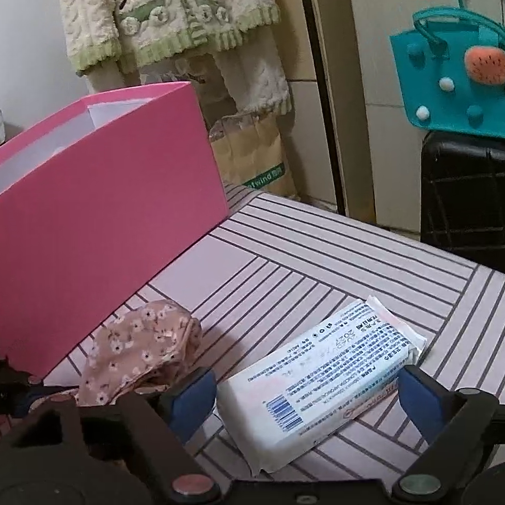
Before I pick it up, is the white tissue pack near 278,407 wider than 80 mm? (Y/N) N
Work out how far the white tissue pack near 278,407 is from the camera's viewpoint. 139 mm
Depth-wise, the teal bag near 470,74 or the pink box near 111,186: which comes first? The pink box
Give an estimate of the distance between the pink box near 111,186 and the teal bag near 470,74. 586 mm
